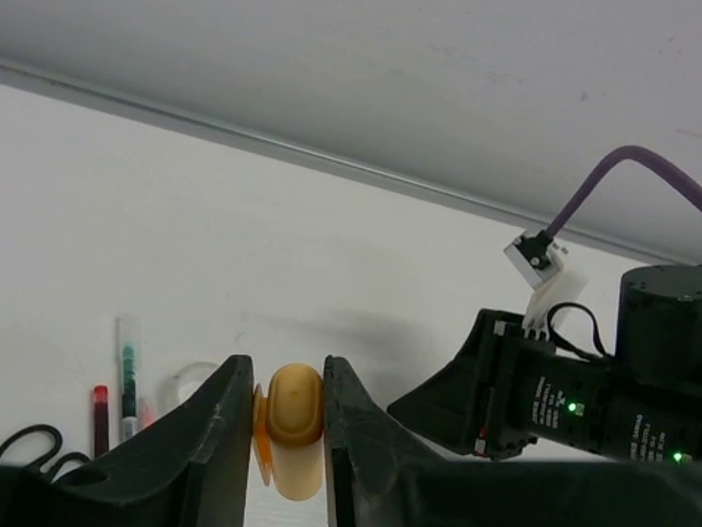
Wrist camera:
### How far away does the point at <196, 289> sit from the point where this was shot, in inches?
17.8

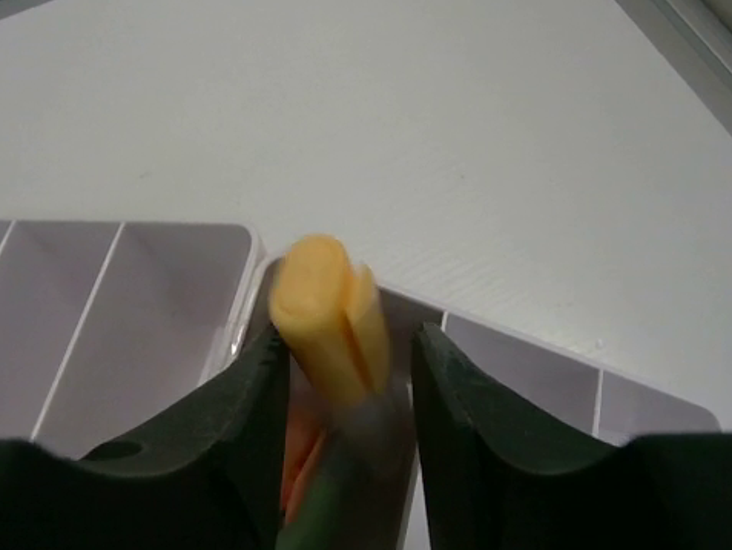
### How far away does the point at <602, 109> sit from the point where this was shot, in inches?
12.4

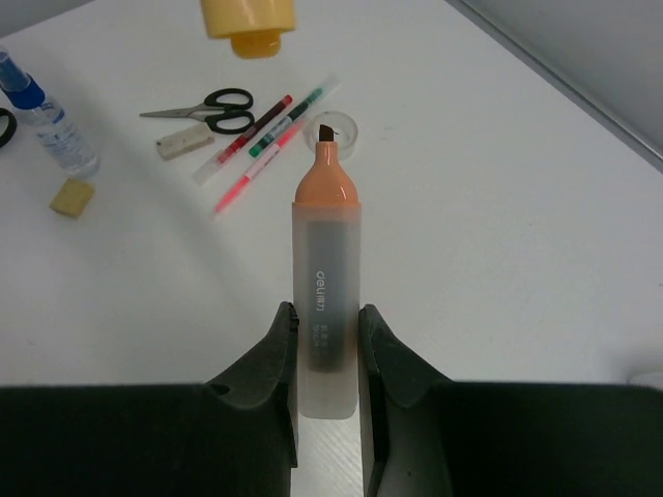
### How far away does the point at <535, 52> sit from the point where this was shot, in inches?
21.7

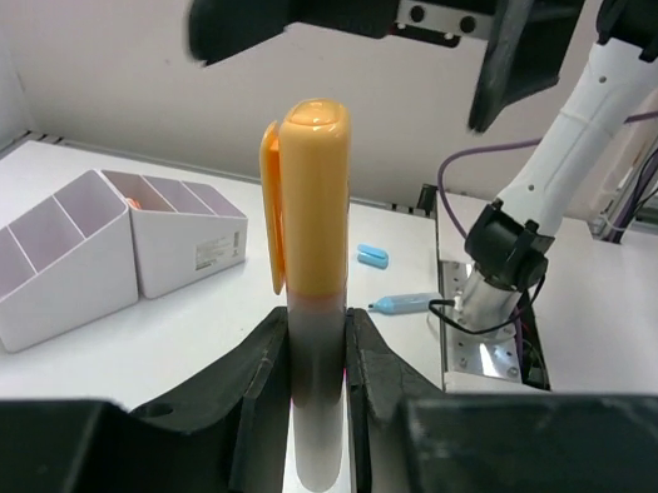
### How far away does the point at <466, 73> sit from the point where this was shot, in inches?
29.5

